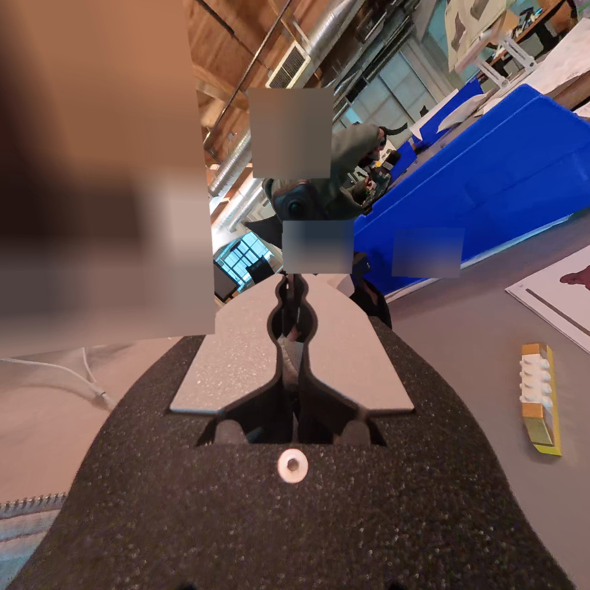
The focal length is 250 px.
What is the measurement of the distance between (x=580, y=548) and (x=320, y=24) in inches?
203.88

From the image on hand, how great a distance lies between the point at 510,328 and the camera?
18.4 centimetres

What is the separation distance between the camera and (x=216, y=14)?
286.5 cm

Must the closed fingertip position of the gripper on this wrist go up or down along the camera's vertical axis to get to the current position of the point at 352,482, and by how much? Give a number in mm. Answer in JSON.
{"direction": "down", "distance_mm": 46}

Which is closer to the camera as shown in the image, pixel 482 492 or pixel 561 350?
pixel 482 492

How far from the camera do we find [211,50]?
331.7 centimetres

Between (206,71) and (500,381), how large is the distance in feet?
15.806

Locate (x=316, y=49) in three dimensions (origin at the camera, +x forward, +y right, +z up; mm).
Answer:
(3664, 325, 3632)

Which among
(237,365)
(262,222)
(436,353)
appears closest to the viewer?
(237,365)

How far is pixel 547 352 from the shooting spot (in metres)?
0.147

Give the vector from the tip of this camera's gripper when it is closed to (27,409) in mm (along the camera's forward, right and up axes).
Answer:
(13, -167, -83)

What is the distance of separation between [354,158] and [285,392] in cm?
73.9

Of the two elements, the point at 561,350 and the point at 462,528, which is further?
the point at 561,350

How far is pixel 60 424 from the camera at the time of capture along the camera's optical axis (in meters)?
0.155

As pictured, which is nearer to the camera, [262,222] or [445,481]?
[445,481]

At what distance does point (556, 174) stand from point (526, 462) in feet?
0.730

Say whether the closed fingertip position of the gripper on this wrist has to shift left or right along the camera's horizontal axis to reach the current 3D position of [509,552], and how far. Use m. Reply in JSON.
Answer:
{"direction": "right", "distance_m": 0.036}

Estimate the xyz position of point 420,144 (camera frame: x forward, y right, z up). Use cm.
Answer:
(131.0, 66.6, 79.6)

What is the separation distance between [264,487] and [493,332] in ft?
0.710

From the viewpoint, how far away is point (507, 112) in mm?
329

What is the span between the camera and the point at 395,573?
3.7 centimetres

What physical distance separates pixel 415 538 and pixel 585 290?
0.712 ft

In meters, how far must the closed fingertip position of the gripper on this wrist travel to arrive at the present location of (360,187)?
0.979

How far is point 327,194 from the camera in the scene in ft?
2.674

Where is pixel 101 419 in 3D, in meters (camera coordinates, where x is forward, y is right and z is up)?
(0.169, -0.132, -0.085)

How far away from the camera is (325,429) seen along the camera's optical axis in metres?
0.199

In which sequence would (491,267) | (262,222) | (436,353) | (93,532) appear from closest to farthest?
(93,532) → (436,353) → (491,267) → (262,222)
